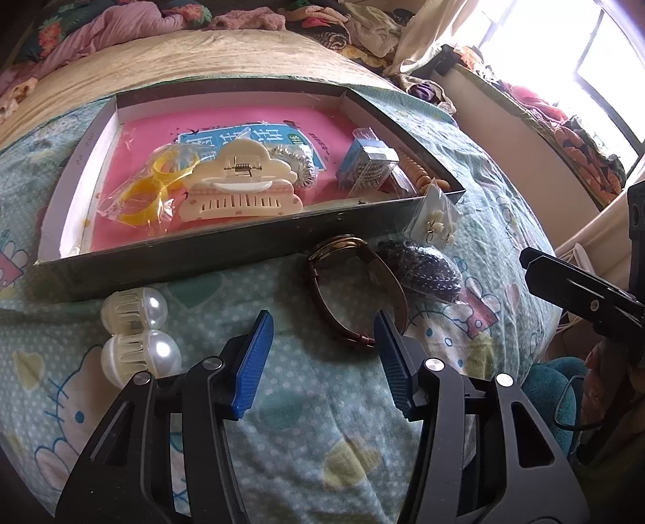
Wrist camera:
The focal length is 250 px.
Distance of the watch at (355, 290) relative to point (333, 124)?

21.5 cm

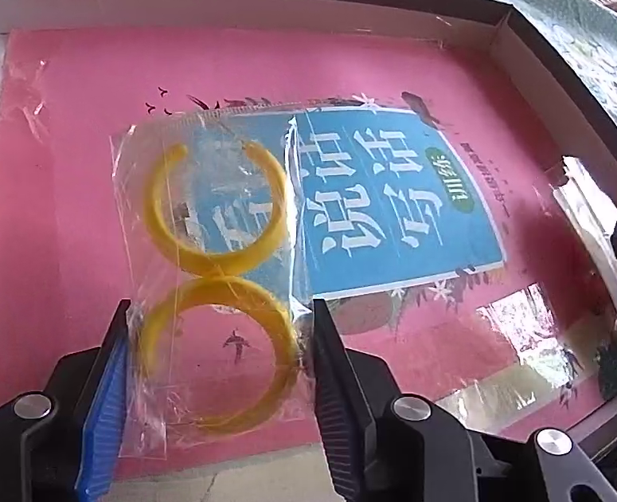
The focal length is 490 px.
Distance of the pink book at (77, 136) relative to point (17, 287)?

6.2 cm

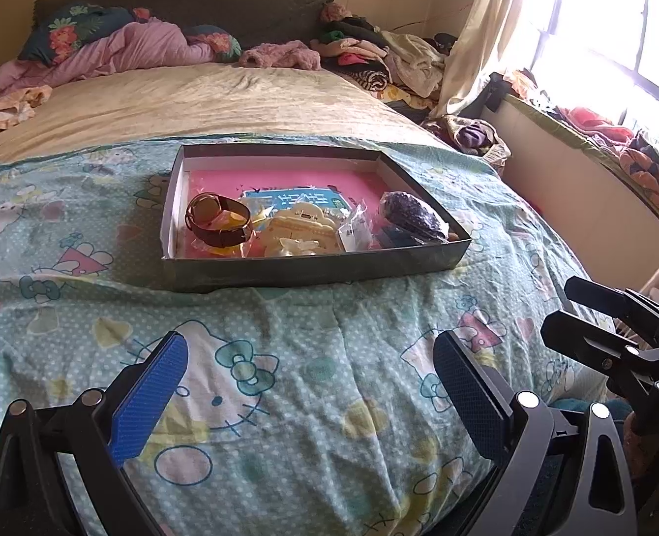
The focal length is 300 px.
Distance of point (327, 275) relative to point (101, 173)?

34.1 cm

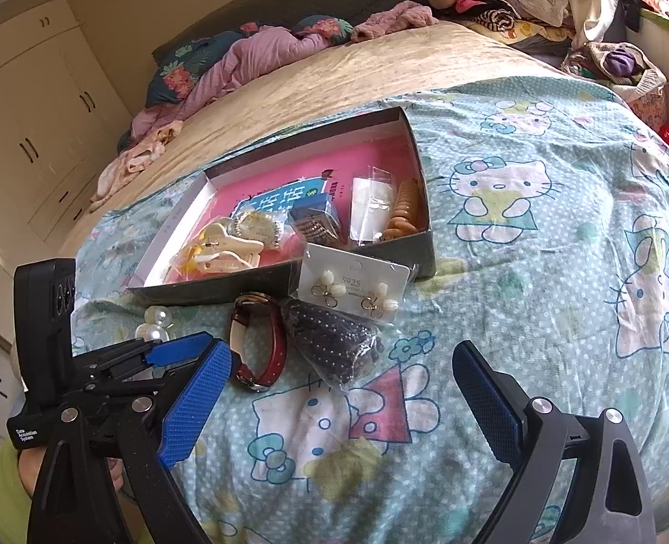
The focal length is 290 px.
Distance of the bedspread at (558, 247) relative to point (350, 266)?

14.6 cm

